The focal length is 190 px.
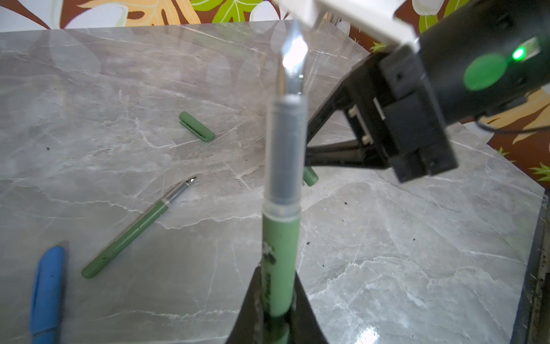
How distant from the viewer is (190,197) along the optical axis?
0.23 m

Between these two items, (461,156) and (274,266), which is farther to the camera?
(461,156)

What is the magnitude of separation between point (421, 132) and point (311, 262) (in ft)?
0.56

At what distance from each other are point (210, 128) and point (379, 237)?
0.28m

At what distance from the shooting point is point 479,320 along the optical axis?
0.749 ft

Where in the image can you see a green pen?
(281, 235)

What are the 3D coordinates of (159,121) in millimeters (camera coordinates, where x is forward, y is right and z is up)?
(273, -162, 64)

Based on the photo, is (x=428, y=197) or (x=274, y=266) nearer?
(x=274, y=266)

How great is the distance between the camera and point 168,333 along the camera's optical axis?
0.16 meters

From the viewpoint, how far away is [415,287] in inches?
9.10

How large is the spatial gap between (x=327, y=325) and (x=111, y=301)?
0.20 m

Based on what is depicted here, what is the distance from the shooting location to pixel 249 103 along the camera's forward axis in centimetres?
33.6

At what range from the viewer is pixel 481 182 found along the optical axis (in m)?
0.37

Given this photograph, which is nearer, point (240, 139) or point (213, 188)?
point (213, 188)

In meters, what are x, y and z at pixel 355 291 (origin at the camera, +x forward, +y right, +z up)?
(0.214, 0.090, -0.125)

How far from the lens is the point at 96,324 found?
0.505ft

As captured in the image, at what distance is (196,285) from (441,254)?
31.5 centimetres

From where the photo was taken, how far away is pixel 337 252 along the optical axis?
0.762 ft
